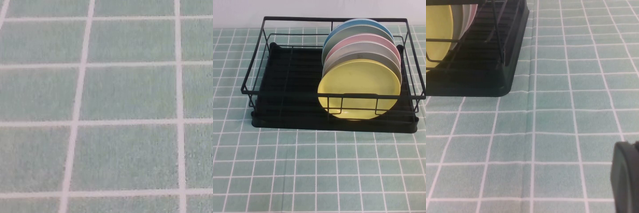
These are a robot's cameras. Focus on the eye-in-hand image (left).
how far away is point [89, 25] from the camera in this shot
Roughly 37.4 cm from the viewpoint.
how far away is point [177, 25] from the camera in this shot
Roughly 36.6 cm from the viewpoint.
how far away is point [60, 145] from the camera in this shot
Roughly 31.0 cm from the viewpoint.
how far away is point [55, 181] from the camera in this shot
Roughly 29.5 cm from the viewpoint.
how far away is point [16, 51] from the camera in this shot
Roughly 36.3 cm from the viewpoint.
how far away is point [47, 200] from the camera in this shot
Roughly 28.8 cm from the viewpoint.
